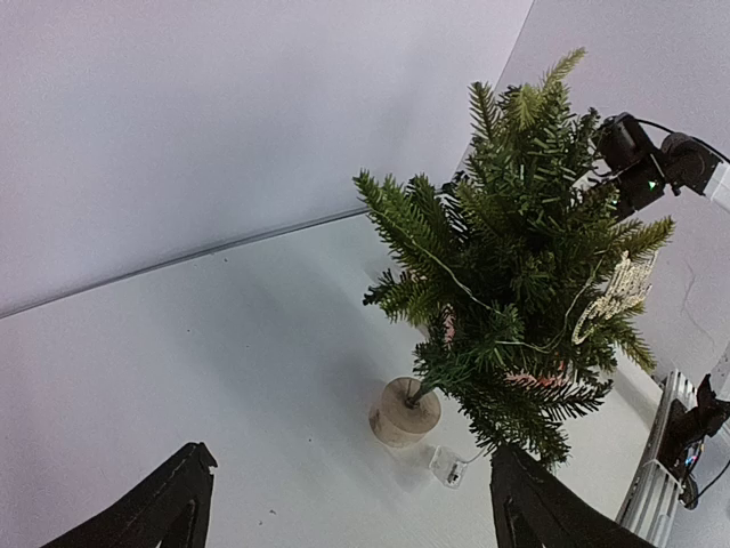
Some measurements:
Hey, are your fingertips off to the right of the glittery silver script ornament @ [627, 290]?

No.

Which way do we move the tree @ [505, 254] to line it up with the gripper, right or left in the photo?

Left.

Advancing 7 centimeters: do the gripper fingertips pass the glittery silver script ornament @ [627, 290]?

No.

